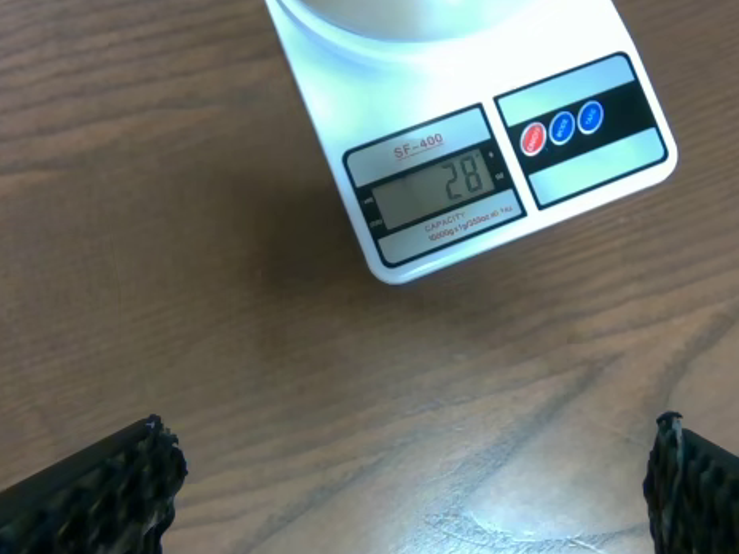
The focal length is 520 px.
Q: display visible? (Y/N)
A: Y
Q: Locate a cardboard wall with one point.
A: I can't spot any cardboard wall.
